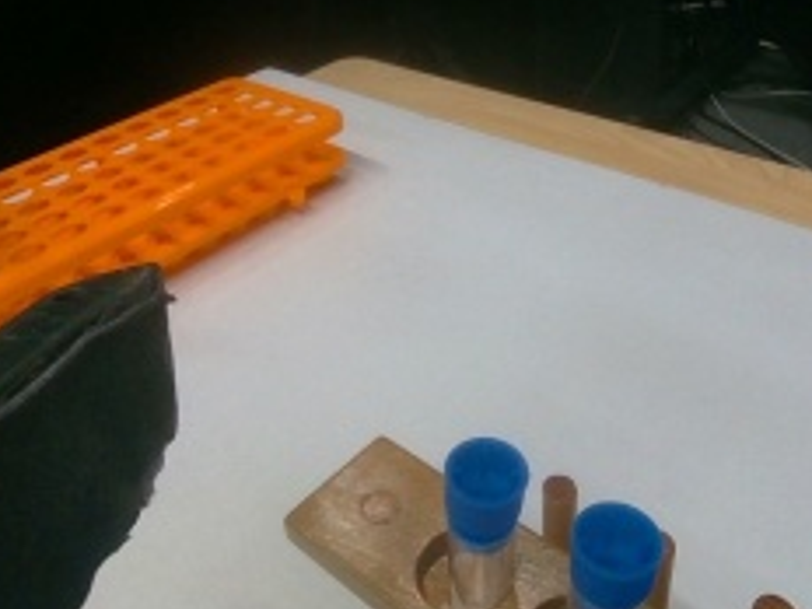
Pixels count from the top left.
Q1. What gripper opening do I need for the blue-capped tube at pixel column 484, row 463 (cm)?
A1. Close to 1.3cm.

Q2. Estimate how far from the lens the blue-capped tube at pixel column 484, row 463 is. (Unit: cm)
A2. Maybe 14.8cm.

